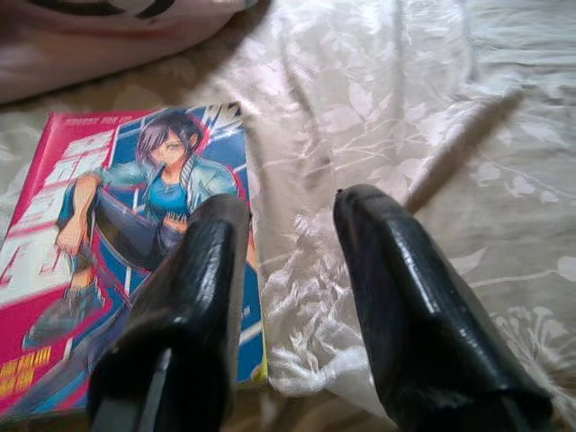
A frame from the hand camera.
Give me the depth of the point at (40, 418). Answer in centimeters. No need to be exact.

approximately 17 cm

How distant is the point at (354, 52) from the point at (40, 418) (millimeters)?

approximately 405 mm

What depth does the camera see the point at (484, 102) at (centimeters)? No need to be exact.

approximately 36 cm

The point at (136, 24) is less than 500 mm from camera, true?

yes

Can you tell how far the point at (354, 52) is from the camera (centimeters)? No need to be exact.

approximately 40 cm

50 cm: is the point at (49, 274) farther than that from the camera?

no

